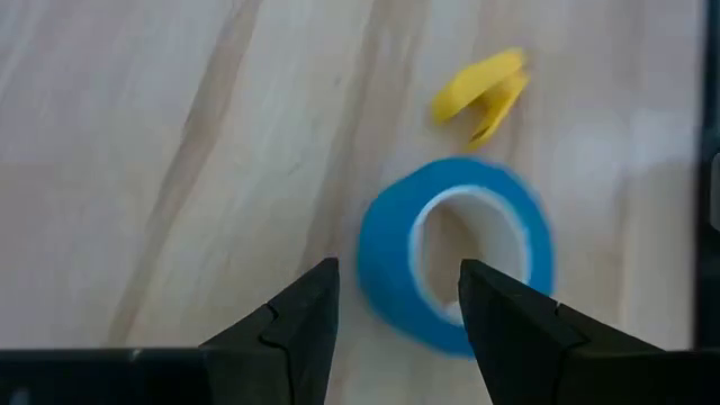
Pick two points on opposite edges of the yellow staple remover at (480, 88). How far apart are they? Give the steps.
Real size: about 2.4 cm
Endpoints: (461, 70), (507, 113)
Size in the image = sqrt((507 - 461)^2 + (113 - 70)^2) = 63 px
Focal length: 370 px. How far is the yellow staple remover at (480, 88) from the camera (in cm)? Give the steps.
Distance = focal length * real size / size in the image = 370 * 2.4 / 63 = 14.1 cm
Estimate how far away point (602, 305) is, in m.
0.154
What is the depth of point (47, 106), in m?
0.105
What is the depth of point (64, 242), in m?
0.101
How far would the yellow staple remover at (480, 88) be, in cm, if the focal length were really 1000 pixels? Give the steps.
Distance = focal length * real size / size in the image = 1000 * 2.4 / 63 = 38.1 cm
